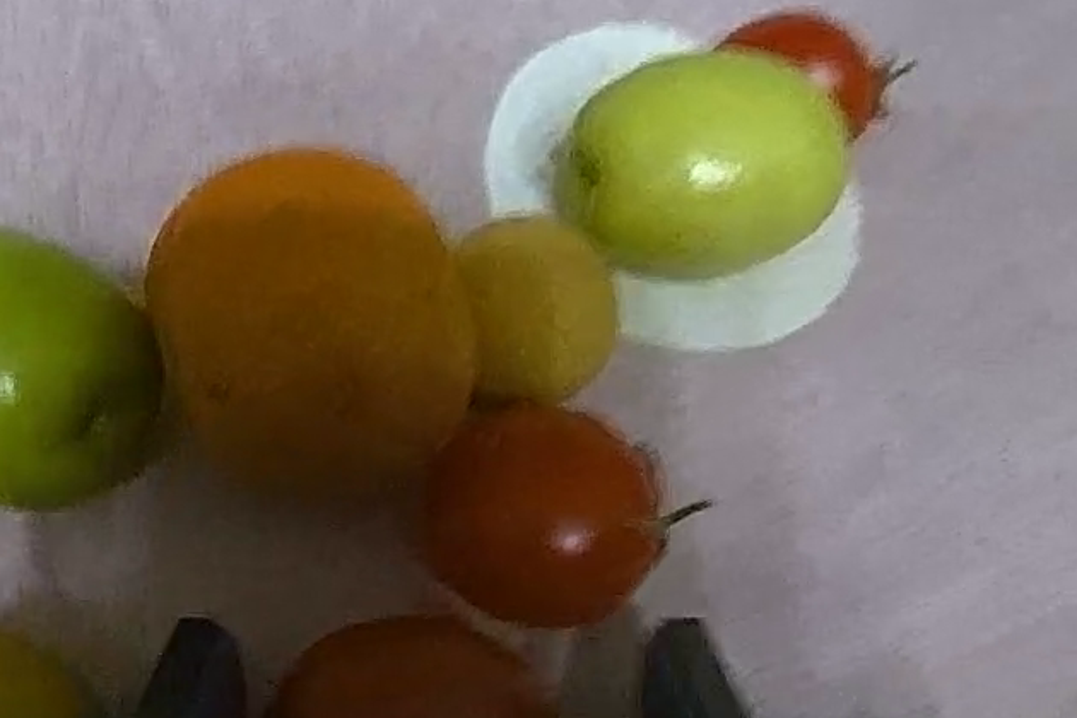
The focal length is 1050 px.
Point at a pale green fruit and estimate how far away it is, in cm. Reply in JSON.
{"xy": [705, 163], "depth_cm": 14.6}
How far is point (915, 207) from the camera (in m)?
0.176
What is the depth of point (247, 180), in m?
0.119
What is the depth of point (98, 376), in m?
0.119
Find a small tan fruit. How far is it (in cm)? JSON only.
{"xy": [539, 306], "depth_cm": 13.7}
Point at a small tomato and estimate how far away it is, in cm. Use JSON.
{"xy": [821, 57], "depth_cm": 17.0}
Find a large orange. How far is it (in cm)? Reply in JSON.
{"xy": [308, 317], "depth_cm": 11.2}
